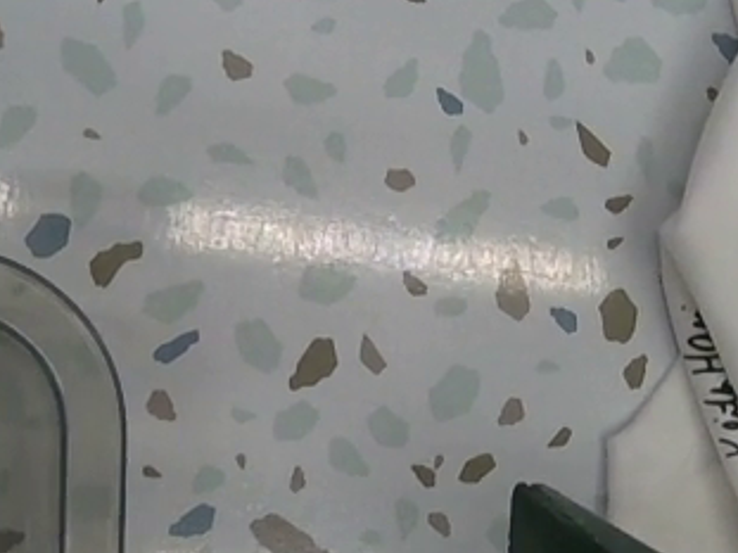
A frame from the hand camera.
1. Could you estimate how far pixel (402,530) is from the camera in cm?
approximately 31.3 cm
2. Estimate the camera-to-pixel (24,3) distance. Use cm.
approximately 29.0 cm
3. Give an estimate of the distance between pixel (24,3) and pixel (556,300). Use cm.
approximately 20.2 cm
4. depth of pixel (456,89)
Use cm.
approximately 32.5 cm
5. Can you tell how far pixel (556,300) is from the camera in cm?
approximately 33.1 cm
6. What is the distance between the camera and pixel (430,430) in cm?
approximately 31.7 cm
